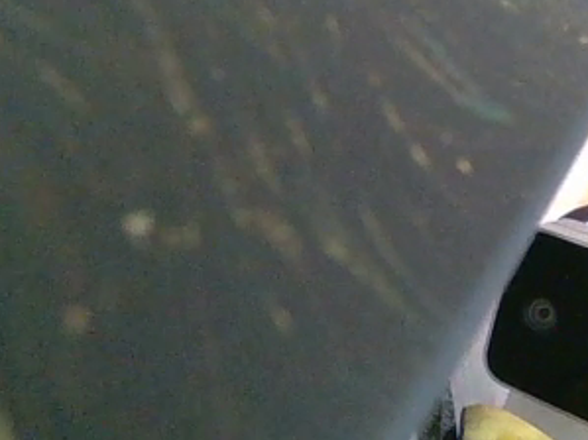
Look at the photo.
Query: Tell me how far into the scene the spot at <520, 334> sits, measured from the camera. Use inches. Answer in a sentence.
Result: Seen from the camera, the spot at <520, 334> lies at a depth of 7.4 in.
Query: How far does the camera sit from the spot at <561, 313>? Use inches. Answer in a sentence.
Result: Relative to the camera, the spot at <561, 313> sits at a depth of 7.2 in.
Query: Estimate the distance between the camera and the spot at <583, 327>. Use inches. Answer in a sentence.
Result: The image puts the spot at <583, 327> at a depth of 7.1 in.
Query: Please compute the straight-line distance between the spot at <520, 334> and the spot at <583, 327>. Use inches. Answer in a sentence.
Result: The segment joining the spot at <520, 334> and the spot at <583, 327> has a length of 0.6 in.
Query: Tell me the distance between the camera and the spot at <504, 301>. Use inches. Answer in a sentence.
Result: Seen from the camera, the spot at <504, 301> lies at a depth of 7.5 in.
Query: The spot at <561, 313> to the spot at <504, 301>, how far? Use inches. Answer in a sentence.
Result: From the spot at <561, 313> to the spot at <504, 301> it is 0.6 in.
